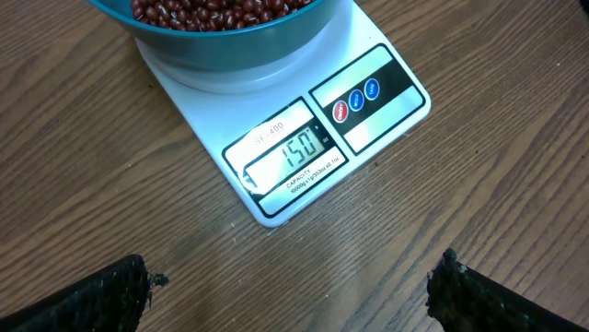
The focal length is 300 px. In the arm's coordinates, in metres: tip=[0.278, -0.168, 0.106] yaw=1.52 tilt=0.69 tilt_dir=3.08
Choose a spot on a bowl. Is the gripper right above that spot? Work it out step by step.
Bowl: pixel (232, 50)
Spot straight below the gripper: (292, 254)
Offset right in the picture: about -0.030 m
Offset up in the picture: about 0.098 m
Picture right, in the arm's axes = (cos(yaw), sin(yaw)) = (cos(1.52), sin(1.52)) = (0.051, 0.999)
Picture up, in the arm's axes = (-sin(yaw), cos(yaw)) = (-0.999, 0.051)
Move = offset right * picture right + offset up * picture up = -0.030 * (0.051, 0.999) + 0.098 * (-0.999, 0.051) = (-0.099, -0.025) m
Goal = tip + move = (0.278, -0.168) + (-0.099, -0.025) = (0.179, -0.193) m
Length of the move = sqrt((-0.099)^2 + (-0.025)^2) = 0.102 m
Lined up (within 0.02 m)? 0.102 >= 0.02, so no
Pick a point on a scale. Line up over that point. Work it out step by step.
Scale: pixel (291, 119)
Spot straight below the gripper: (292, 254)
Offset right in the picture: about -0.002 m
Offset up in the picture: about 0.090 m
Picture right, in the arm's axes = (cos(yaw), sin(yaw)) = (cos(1.52), sin(1.52)) = (0.051, 0.999)
Picture up, in the arm's axes = (-sin(yaw), cos(yaw)) = (-0.999, 0.051)
Move = offset right * picture right + offset up * picture up = -0.002 * (0.051, 0.999) + 0.090 * (-0.999, 0.051) = (-0.090, 0.003) m
Goal = tip + move = (0.278, -0.168) + (-0.090, 0.003) = (0.188, -0.165) m
Length of the move = sqrt((-0.090)^2 + 0.003^2) = 0.090 m
Lined up before moving (within 0.02 m)? 0.090 >= 0.02, so no
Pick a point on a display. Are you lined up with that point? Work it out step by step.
Display: pixel (291, 155)
Spot straight below the gripper: (292, 254)
Offset right in the picture: about -0.001 m
Offset up in the picture: about 0.065 m
Picture right, in the arm's axes = (cos(yaw), sin(yaw)) = (cos(1.52), sin(1.52)) = (0.051, 0.999)
Picture up, in the arm's axes = (-sin(yaw), cos(yaw)) = (-0.999, 0.051)
Move = offset right * picture right + offset up * picture up = -0.001 * (0.051, 0.999) + 0.065 * (-0.999, 0.051) = (-0.065, 0.002) m
Goal = tip + move = (0.278, -0.168) + (-0.065, 0.002) = (0.213, -0.166) m
Length of the move = sqrt((-0.065)^2 + 0.002^2) = 0.065 m
Lined up (within 0.02 m)? 0.065 >= 0.02, so no
